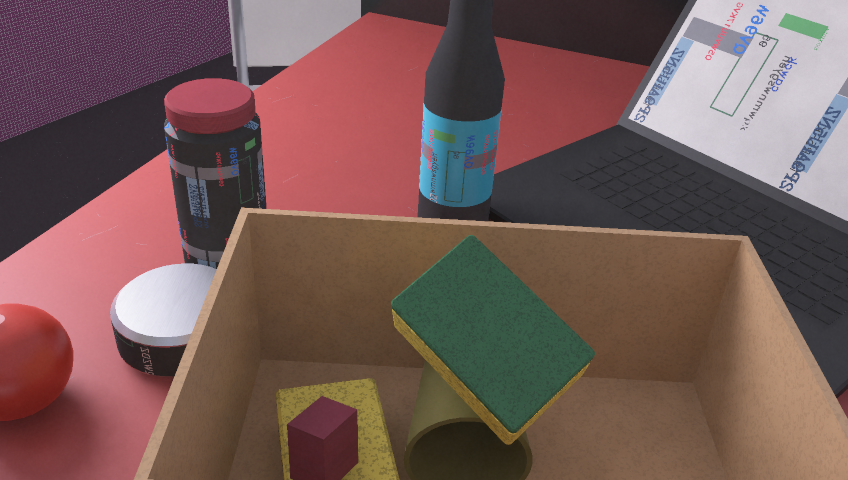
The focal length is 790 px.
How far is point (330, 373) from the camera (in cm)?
52.2
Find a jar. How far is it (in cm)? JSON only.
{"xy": [213, 162], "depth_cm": 52.2}
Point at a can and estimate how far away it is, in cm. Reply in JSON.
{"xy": [159, 316], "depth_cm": 51.2}
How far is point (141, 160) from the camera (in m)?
2.59
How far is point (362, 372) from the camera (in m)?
0.53
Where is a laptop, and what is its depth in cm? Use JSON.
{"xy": [726, 155], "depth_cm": 75.3}
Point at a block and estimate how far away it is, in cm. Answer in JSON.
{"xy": [323, 441], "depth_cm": 38.1}
